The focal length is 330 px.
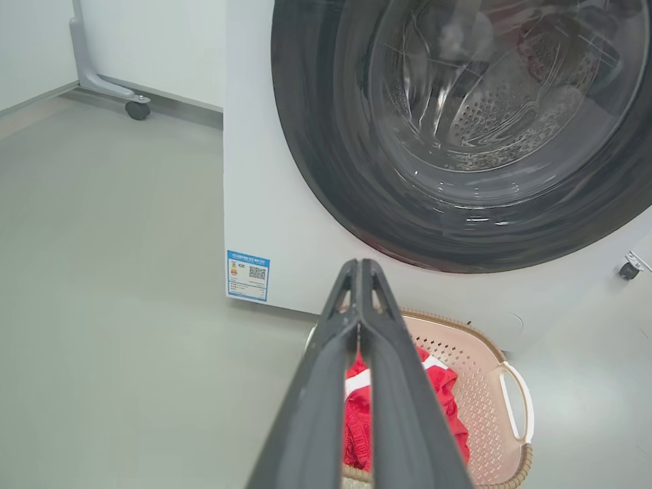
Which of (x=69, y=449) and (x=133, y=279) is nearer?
(x=69, y=449)

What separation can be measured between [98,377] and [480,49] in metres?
0.683

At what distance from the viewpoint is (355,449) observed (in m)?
0.419

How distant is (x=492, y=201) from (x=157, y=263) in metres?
0.635

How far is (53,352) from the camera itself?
52.2 centimetres

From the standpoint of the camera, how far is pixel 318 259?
545 millimetres

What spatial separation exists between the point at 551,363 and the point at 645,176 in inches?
20.69

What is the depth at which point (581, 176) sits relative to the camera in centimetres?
40.3

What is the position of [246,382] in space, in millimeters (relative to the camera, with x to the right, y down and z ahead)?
(-130, 228, 547)

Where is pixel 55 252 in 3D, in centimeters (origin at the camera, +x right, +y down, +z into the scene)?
(-52.2, 1.5, 66.9)

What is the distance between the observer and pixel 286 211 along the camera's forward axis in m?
0.494

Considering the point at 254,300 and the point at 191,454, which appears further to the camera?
the point at 254,300

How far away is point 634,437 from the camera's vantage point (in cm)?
60.6

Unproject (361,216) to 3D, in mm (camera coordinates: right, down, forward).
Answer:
(50, -37, 450)

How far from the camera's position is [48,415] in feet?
1.470

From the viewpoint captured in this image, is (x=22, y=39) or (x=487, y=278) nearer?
(x=487, y=278)

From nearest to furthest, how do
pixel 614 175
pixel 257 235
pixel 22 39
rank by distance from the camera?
pixel 614 175
pixel 257 235
pixel 22 39

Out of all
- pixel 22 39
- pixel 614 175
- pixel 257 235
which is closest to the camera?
pixel 614 175

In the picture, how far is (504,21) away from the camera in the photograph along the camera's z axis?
34.8 centimetres

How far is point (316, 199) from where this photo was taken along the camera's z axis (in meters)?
0.472

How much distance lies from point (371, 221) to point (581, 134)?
11.51 inches

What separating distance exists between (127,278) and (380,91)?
1.879 feet

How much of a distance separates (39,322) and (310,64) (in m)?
0.584
